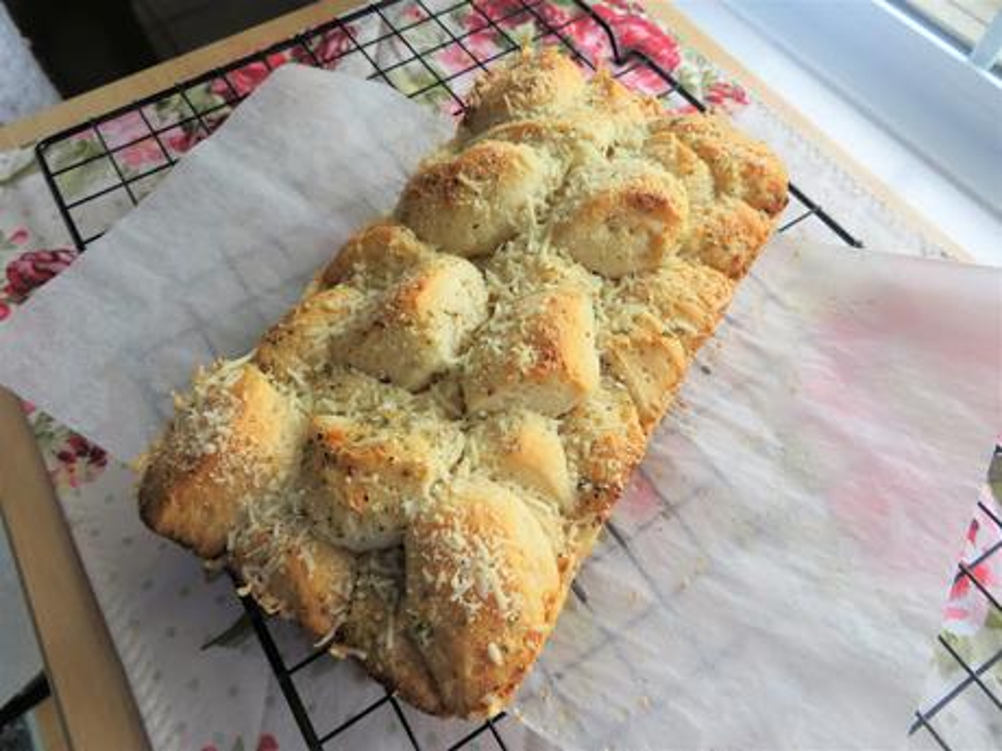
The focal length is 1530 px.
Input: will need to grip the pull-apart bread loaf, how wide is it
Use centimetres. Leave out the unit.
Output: 11.5
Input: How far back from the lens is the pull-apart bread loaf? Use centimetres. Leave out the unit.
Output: 47.8
